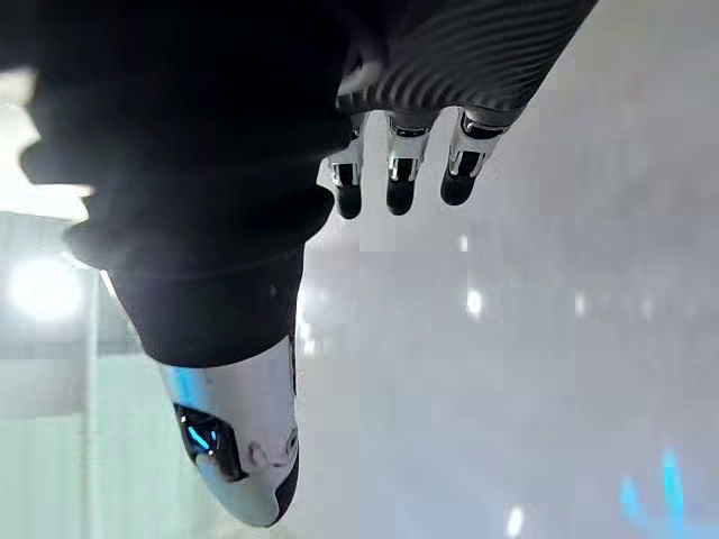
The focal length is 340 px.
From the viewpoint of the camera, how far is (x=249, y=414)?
7.1 cm

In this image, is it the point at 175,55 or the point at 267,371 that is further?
the point at 267,371

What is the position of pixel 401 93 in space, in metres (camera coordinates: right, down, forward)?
(0.010, -0.039, 0.070)

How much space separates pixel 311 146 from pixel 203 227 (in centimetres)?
2.0

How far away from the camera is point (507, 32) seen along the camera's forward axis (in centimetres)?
5.7

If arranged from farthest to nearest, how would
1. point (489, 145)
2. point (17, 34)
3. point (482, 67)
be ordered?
point (489, 145) → point (482, 67) → point (17, 34)

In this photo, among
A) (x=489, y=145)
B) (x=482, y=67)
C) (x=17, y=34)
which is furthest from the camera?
(x=489, y=145)

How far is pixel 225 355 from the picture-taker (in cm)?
6.3

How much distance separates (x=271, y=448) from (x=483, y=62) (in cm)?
9.1

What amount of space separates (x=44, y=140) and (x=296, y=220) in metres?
0.034

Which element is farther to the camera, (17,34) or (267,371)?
(267,371)

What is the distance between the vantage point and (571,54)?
0.189 m

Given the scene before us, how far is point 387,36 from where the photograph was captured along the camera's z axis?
2.13 inches

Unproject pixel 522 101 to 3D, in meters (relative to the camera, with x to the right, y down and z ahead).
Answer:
(0.041, -0.043, 0.081)

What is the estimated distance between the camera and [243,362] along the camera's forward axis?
2.56 inches

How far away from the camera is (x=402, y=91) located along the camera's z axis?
0.069 m

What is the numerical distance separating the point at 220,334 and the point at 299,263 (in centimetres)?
2.0

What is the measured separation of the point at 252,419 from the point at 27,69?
0.215ft

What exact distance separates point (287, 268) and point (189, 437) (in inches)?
1.68

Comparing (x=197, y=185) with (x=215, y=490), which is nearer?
(x=197, y=185)

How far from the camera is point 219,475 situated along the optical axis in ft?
0.247

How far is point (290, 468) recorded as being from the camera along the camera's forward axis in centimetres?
8.5

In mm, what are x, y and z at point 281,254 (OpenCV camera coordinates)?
(-12, -5, 59)
